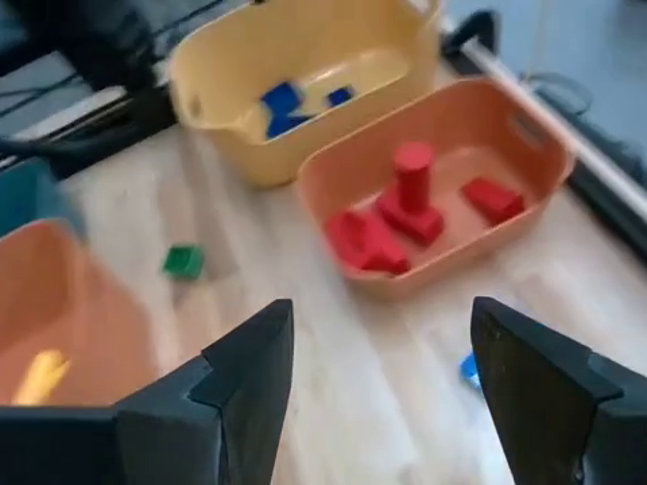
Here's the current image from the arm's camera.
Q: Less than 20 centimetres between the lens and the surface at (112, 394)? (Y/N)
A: N
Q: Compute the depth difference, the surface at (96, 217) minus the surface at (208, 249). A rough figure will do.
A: about 9 centimetres
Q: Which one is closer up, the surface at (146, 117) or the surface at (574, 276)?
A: the surface at (574, 276)
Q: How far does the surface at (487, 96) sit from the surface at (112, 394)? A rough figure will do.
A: about 42 centimetres
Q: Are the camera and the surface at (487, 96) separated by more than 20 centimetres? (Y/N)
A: Y
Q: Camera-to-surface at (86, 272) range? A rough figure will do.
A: about 38 centimetres
